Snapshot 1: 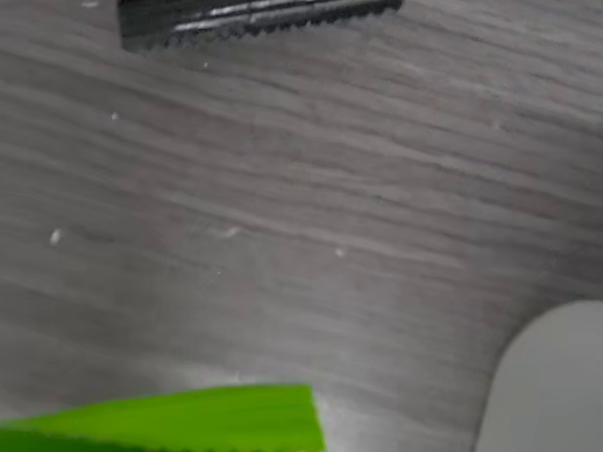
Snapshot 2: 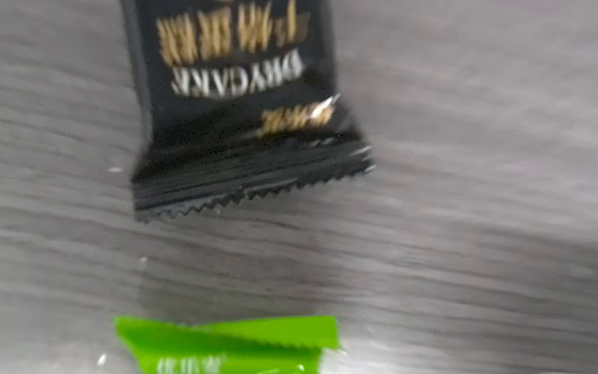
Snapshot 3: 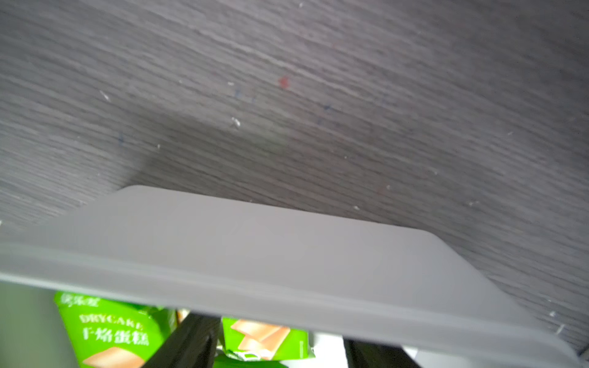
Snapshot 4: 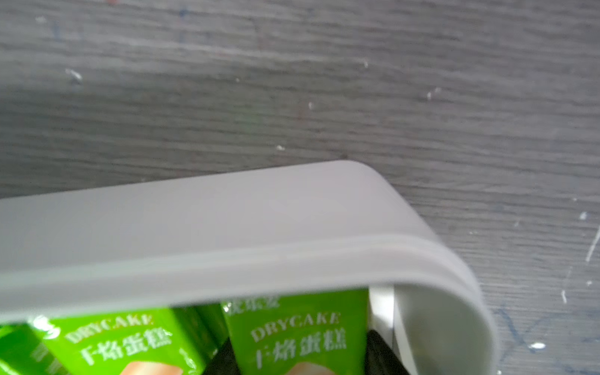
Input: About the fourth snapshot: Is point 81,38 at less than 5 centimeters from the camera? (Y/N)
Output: N.
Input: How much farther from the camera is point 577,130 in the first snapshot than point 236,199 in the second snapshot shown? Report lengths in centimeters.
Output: 4.6 centimeters.
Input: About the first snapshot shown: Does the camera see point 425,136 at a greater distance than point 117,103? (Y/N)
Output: Y.
